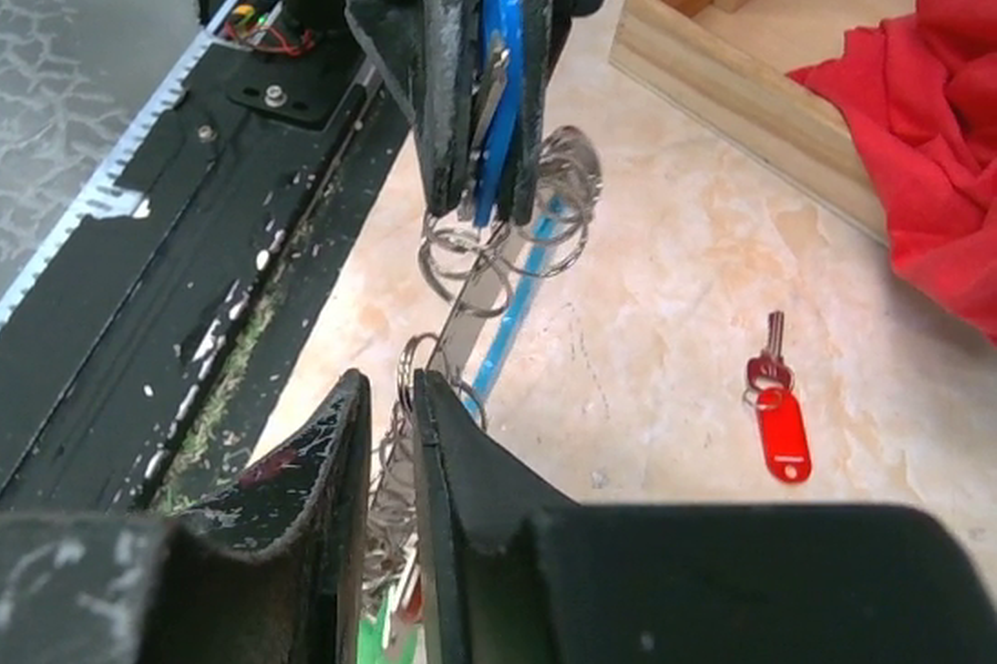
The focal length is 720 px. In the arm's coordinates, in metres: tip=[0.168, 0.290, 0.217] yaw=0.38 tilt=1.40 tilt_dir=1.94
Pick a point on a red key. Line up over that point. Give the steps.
Red key: at (781, 416)
Where the gripper would land: (394, 559)
Error right in the image ≈ 0.196 m
Error up in the image ≈ 0.066 m
Image right, in the arm's axes = (cos(yaw), sin(yaw)) = (cos(0.38), sin(0.38)) = (0.929, 0.371)
Image up, in the arm's axes = (-sin(yaw), cos(yaw)) = (-0.371, 0.929)
Move = error right × image right + error up × image up = 0.196 × (0.929, 0.371) + 0.066 × (-0.371, 0.929) = (0.158, 0.134) m
Goal = tip + move = (0.168, 0.290) + (0.158, 0.134) = (0.326, 0.424) m
Length of the move = √(0.158² + 0.134²) = 0.207 m
Already lined up (within 0.02 m)? 0.207 ≥ 0.02, so no
